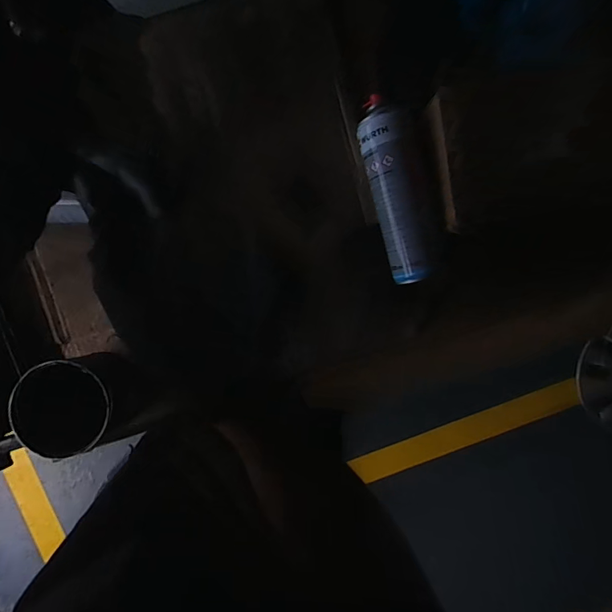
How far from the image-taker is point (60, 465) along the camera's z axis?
137.3cm

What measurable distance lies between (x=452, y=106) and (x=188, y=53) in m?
0.31

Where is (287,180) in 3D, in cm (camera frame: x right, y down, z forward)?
(-2.3, -15.6, 50.0)

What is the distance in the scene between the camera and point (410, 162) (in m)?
0.47

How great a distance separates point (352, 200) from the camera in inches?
19.75

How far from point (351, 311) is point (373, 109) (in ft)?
0.79

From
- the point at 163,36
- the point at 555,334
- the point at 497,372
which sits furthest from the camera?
the point at 497,372

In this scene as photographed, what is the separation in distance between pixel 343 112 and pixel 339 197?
101 millimetres

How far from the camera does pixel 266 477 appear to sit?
0.49 metres

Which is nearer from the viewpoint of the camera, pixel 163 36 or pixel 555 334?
pixel 163 36

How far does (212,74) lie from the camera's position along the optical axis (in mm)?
475

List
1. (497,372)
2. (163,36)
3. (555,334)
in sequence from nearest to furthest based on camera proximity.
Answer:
(163,36)
(555,334)
(497,372)

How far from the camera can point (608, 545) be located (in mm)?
361

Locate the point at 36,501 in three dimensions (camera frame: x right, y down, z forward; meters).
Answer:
(-0.955, 0.693, 1.417)

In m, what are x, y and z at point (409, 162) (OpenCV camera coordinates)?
(0.121, -0.167, 0.467)

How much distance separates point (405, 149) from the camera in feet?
1.54

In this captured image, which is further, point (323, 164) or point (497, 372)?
point (497, 372)

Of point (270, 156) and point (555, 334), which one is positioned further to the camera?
point (555, 334)

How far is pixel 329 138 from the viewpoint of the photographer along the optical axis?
0.49m

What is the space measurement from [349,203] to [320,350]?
18.8cm

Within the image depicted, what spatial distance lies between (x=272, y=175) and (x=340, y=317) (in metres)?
0.20

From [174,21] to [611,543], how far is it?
68.4cm

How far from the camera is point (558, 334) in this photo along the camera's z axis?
635 mm
